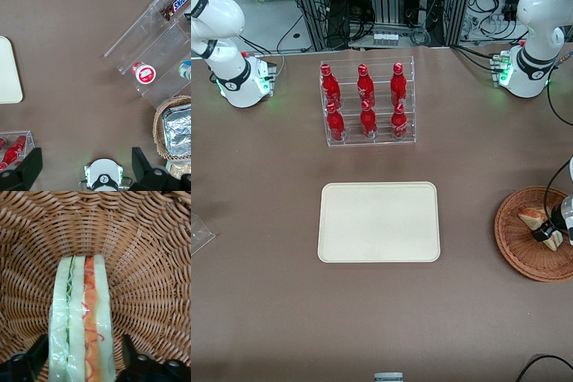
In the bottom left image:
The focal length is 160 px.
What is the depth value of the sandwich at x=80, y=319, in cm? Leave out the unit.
13.0

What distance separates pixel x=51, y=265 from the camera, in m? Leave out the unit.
0.189

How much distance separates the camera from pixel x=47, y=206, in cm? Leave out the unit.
16.2

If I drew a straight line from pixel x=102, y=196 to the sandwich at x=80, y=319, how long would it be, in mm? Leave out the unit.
119

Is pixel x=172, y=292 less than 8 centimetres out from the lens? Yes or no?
No.

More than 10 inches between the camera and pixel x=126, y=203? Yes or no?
No.

